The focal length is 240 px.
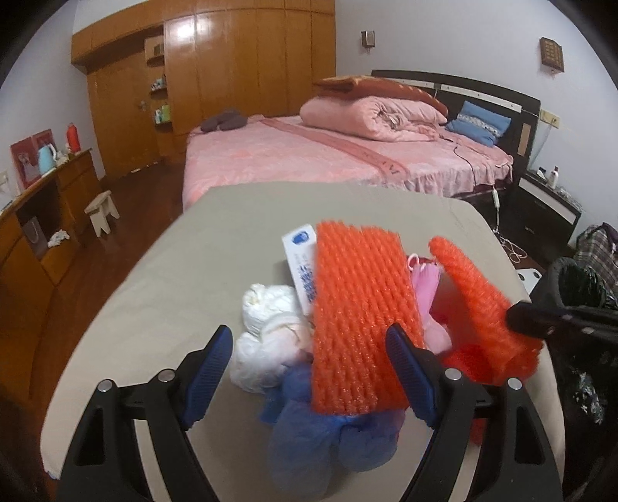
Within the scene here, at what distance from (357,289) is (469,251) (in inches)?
9.97

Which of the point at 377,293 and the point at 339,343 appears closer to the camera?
the point at 339,343

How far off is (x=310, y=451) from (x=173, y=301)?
0.706 feet

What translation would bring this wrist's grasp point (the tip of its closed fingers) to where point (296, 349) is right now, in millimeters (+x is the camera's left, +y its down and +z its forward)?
(7, 19, 10)

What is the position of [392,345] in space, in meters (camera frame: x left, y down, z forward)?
(-0.039, 0.038, 0.101)

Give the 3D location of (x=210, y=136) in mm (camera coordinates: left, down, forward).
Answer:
(645, -832, 1295)

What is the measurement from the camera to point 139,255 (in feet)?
3.857

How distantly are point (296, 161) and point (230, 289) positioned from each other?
61.0 cm

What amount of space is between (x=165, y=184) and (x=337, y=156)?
6.783 feet

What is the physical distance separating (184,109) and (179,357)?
3089 millimetres

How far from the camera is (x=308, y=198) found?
393mm

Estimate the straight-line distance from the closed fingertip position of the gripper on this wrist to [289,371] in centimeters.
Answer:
3.3

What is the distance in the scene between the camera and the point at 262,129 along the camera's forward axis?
1274 millimetres

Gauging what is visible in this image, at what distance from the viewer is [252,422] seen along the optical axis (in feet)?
0.465

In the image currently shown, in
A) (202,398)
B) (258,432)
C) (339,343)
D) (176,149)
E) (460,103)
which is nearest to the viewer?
(202,398)

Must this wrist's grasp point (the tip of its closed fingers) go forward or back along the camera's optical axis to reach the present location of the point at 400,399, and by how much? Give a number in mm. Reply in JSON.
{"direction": "back", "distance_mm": 34}

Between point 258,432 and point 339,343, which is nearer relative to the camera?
point 339,343

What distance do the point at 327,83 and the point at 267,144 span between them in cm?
50.3

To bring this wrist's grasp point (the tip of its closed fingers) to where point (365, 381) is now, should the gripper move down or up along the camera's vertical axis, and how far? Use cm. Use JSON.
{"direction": "down", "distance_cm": 2.2}

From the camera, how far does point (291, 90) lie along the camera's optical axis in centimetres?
254.9

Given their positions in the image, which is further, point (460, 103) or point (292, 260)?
point (460, 103)

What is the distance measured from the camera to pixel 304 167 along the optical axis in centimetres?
69.5

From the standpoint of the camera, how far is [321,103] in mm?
1098

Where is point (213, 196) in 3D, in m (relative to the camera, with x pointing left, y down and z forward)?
(0.184, -0.128, 0.419)

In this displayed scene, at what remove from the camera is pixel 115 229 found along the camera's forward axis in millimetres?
1403

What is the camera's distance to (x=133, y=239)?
51.14 inches

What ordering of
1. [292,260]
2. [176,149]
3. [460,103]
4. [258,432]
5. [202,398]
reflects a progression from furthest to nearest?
[176,149]
[460,103]
[292,260]
[258,432]
[202,398]
